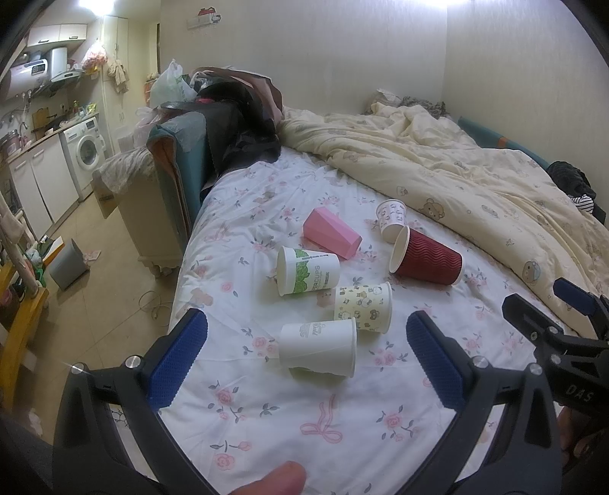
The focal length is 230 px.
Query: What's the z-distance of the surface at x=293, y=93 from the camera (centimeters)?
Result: 134.5
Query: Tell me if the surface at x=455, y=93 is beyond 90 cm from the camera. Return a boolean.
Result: True
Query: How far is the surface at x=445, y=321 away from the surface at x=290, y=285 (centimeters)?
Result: 25.5
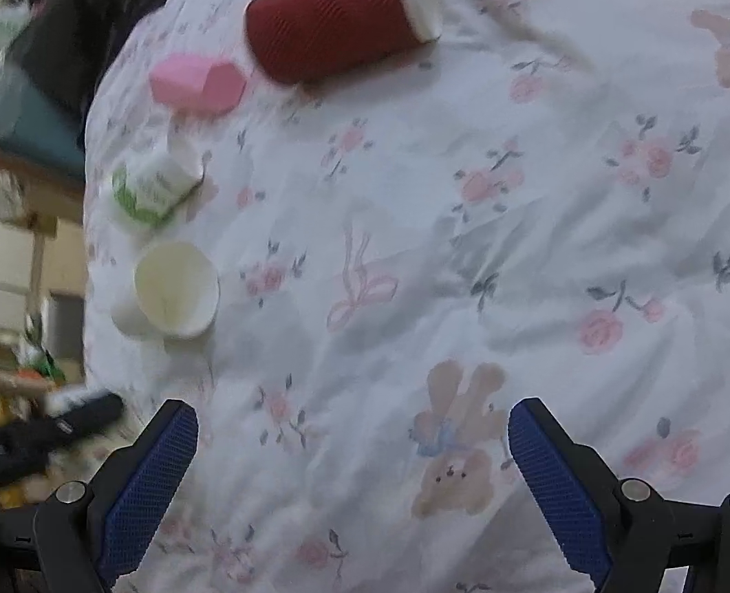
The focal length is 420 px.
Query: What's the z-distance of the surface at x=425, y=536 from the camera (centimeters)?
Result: 18.6
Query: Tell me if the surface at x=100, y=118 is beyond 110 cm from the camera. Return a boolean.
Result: False
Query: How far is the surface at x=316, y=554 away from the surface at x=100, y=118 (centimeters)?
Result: 63.8
